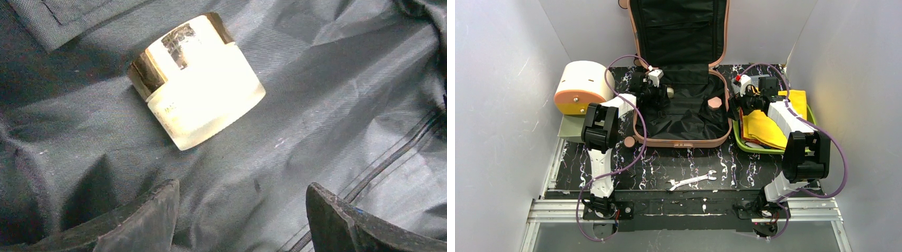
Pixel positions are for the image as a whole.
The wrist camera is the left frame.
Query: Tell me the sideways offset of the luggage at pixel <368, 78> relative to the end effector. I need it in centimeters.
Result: right 8.7
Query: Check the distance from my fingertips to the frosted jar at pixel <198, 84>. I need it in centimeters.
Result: 5.7
